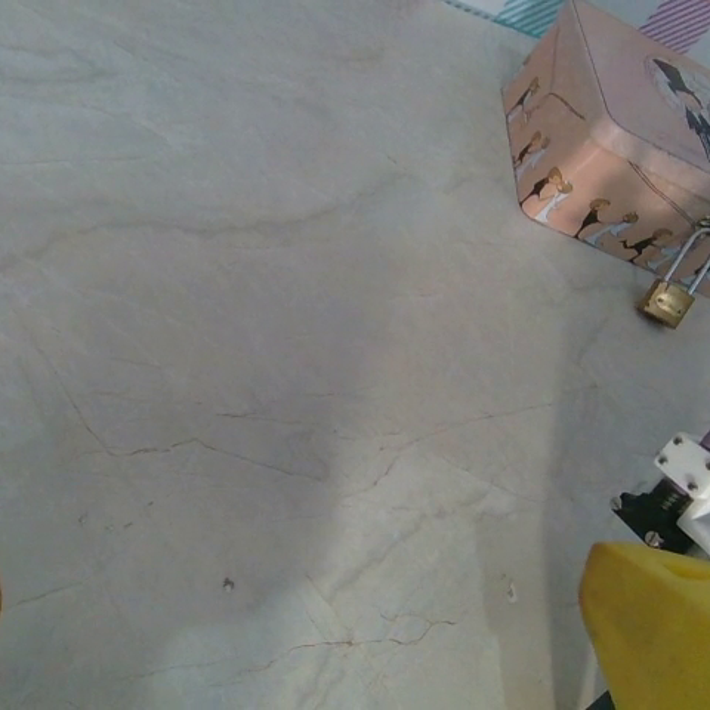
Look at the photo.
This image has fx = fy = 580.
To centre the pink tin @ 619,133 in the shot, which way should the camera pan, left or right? right
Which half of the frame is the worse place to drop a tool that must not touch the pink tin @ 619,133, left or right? right
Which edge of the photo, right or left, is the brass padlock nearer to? right
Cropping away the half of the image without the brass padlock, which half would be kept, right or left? right
